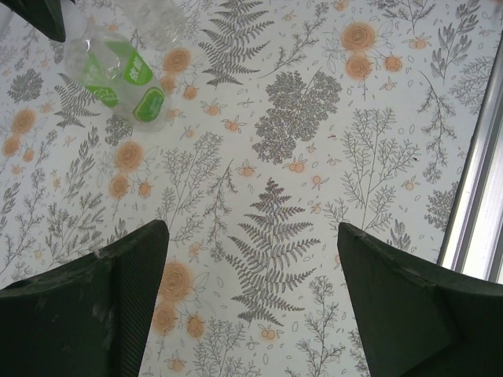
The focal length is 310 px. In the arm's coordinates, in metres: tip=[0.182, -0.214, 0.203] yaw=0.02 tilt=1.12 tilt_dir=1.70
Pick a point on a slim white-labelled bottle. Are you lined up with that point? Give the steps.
Slim white-labelled bottle: pixel (102, 59)
Spot straight below the gripper: (292, 248)
Offset right in the image ≈ -0.170 m
Offset up in the image ≈ 0.177 m
Image right, in the arm's axes = (cos(yaw), sin(yaw)) = (cos(0.02), sin(0.02)) = (1.000, 0.020)
Image up, in the arm's axes = (-sin(yaw), cos(yaw)) = (-0.020, 1.000)
Move = offset right × image right + offset up × image up = -0.170 × (1.000, 0.020) + 0.177 × (-0.020, 1.000) = (-0.174, 0.174) m
Target = tip + move = (0.182, -0.214) + (-0.174, 0.174) = (0.008, -0.040) m
Length of the move = √((-0.174)² + 0.174²) = 0.246 m
Lined up (within 0.02 m)? 0.246 ≥ 0.02, so no
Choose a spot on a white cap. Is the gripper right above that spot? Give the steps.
White cap: pixel (74, 19)
Spot straight below the gripper: (292, 248)
Offset right in the image ≈ -0.166 m
Offset up in the image ≈ 0.186 m
Image right, in the arm's axes = (cos(yaw), sin(yaw)) = (cos(0.02), sin(0.02)) = (1.000, 0.020)
Image up, in the arm's axes = (-sin(yaw), cos(yaw)) = (-0.020, 1.000)
Move = offset right × image right + offset up × image up = -0.166 × (1.000, 0.020) + 0.186 × (-0.020, 1.000) = (-0.170, 0.183) m
Target = tip + move = (0.182, -0.214) + (-0.170, 0.183) = (0.012, -0.031) m
Length of the move = √((-0.170)² + 0.183²) = 0.250 m
Lined up (within 0.02 m)? 0.250 ≥ 0.02, so no
